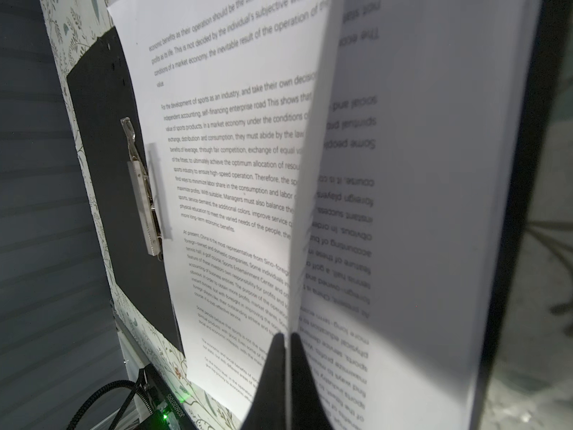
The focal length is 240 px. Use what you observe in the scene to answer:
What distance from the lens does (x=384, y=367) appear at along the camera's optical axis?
10.1cm

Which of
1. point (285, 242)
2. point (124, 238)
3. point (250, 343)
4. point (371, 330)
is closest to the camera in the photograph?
point (371, 330)

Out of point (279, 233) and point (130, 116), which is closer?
point (279, 233)

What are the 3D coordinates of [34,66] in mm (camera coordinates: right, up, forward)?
(-407, 226, 387)

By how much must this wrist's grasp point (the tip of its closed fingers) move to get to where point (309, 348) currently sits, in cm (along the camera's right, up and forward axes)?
(1.3, -1.8, 3.3)

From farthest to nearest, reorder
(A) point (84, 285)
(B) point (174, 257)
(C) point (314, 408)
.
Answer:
(A) point (84, 285) > (B) point (174, 257) > (C) point (314, 408)

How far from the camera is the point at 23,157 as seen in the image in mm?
398

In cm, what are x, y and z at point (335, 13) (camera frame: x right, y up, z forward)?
(1.6, 6.2, 7.8)

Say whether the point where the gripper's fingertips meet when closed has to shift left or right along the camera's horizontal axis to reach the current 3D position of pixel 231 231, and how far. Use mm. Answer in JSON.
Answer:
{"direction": "left", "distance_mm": 33}

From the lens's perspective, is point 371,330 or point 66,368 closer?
point 371,330

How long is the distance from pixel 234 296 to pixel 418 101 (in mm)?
148

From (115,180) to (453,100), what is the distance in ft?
1.112

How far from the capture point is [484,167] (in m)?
0.064

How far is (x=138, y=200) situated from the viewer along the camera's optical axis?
18.6 centimetres

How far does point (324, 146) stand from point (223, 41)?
2.76 inches

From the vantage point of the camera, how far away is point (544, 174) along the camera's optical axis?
0.193 ft

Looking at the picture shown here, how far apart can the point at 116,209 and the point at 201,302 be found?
0.203m

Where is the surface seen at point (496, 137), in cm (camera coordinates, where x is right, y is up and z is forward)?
(5.4, 1.9, 6.1)

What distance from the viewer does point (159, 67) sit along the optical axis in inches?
5.98

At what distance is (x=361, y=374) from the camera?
0.110 metres

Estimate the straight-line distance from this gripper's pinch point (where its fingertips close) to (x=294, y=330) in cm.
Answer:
3.8

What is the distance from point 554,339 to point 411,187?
53 mm

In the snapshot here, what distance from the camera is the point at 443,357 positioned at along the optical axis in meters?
0.083

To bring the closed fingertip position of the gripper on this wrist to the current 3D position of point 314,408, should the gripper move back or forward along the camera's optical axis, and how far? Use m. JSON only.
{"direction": "back", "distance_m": 0.034}

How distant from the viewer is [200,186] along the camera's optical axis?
0.509ft

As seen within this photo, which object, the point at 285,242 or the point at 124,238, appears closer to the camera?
the point at 285,242
